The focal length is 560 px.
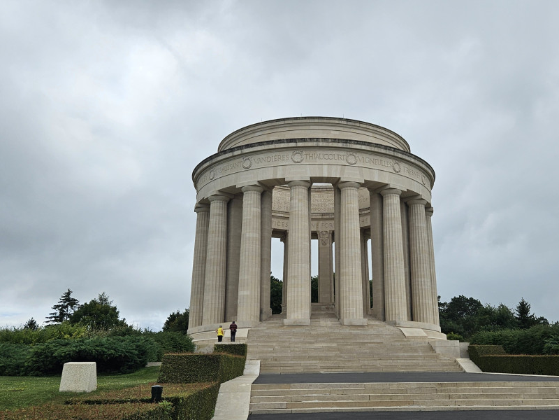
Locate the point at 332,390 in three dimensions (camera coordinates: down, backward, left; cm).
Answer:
(536, -1656, -160)

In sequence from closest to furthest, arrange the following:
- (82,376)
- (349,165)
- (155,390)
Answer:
(155,390), (82,376), (349,165)

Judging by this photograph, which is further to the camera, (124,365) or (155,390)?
(124,365)

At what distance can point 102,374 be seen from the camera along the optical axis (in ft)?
77.0

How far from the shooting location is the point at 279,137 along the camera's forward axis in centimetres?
4227

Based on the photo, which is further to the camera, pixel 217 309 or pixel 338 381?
pixel 217 309

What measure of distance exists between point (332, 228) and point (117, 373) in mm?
33342

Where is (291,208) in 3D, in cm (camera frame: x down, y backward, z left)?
(-12, -3889, -88)

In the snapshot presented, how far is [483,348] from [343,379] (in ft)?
41.8

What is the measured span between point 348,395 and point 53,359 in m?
12.9

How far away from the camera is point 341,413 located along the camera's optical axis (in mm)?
14818

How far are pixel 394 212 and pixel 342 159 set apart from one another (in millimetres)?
5396

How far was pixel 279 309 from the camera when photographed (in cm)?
7230

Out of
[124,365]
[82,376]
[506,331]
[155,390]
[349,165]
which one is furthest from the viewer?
[349,165]

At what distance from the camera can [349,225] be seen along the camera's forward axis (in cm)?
3850

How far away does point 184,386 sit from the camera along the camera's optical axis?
14049 mm

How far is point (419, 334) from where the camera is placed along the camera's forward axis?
34.5 m

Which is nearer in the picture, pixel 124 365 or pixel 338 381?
pixel 338 381

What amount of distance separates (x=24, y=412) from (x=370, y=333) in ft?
88.0

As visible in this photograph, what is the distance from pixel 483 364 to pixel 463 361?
57.5 inches

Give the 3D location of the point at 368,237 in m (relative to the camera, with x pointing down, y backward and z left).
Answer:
(2.66, -53.53, -8.61)

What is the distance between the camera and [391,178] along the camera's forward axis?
39743 millimetres

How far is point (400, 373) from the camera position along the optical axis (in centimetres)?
2404
